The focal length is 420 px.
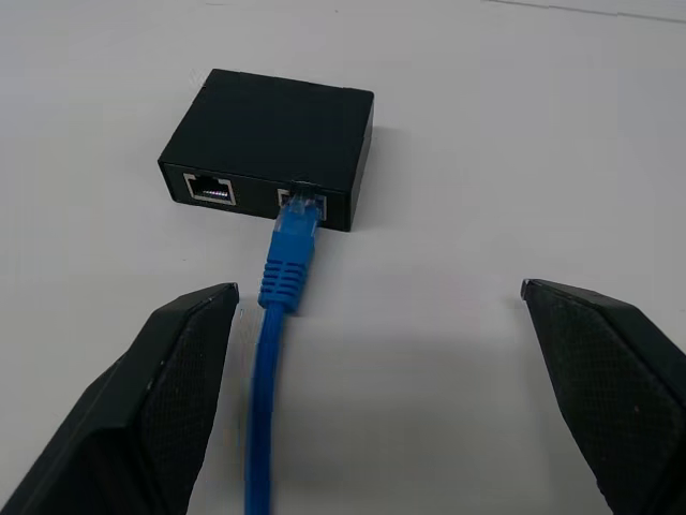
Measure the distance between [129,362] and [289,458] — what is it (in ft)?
0.151

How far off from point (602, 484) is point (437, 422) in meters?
0.035

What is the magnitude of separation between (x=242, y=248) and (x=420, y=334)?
0.183 feet

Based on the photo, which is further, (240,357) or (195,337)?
(240,357)

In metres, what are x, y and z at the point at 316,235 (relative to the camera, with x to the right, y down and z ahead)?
(-0.006, -0.006, 0.126)

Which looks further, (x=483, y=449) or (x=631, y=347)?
(x=483, y=449)

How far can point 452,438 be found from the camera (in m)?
0.096

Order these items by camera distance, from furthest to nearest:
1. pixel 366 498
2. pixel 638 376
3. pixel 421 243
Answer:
pixel 421 243 → pixel 366 498 → pixel 638 376

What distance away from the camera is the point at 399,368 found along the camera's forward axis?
106 millimetres

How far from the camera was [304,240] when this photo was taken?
0.112m

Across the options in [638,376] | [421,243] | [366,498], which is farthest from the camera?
[421,243]

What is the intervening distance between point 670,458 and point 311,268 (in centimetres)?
8.5

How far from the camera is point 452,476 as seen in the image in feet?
0.301

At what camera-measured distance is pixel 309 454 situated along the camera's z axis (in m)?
0.094

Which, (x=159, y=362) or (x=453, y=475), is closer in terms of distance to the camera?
(x=159, y=362)

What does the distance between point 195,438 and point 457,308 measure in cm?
7.2

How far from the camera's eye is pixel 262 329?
0.103 meters

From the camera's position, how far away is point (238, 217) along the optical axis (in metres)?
0.129

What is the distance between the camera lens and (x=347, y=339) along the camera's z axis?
0.351 feet

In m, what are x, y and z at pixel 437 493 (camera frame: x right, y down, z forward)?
(0.021, 0.051, 0.090)

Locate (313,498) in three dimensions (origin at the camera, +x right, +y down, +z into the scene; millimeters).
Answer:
(-5, 51, 89)

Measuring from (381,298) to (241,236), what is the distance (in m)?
0.045

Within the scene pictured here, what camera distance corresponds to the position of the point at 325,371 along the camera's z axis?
0.102 m
